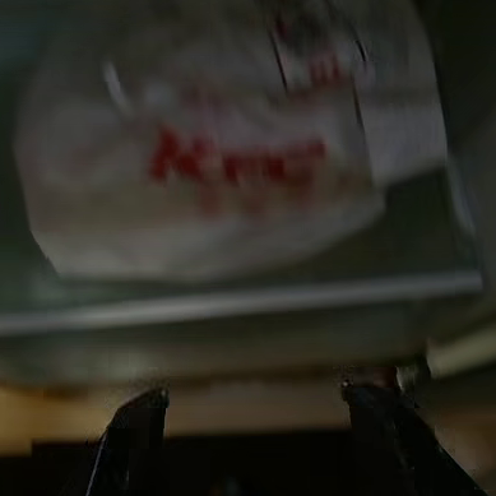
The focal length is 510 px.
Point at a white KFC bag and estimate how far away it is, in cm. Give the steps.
Position in the image: (191, 139)
Edges: (15, 140), (366, 140)
Apparent size = 366 − 15 = 351 px
Real size ≈ 19.1 cm
Depth = focal length × real size / apparent size = 510 × 19.1 / 351 = 27.8 cm
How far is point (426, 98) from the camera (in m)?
0.271
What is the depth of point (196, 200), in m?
0.294
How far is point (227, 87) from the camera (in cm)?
25.8
